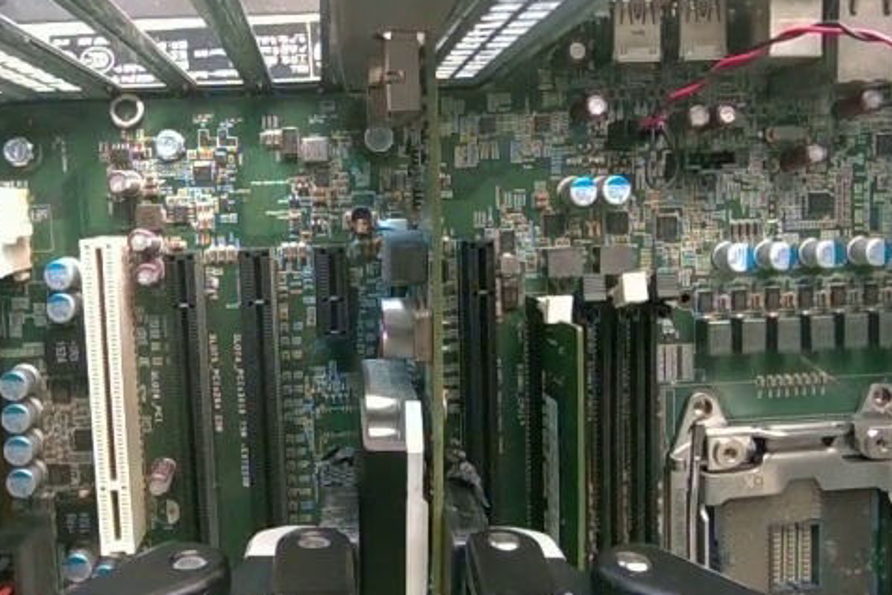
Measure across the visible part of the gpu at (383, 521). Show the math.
True size ≈ 1.2 cm
Edges: (359, 523), (427, 520)
Size in the image = √((427 − 359)² + (523 − 520)²) = 68 px
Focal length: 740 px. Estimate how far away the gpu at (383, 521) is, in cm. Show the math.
Depth = focal length × true size / size in the image = 740 × 1.2 / 68 = 13.1 cm
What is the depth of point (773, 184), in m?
0.214
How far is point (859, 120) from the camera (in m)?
0.214
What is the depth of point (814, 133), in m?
0.214
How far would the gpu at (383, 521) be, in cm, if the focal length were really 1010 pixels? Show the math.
Depth = focal length × true size / size in the image = 1010 × 1.2 / 68 = 17.8 cm
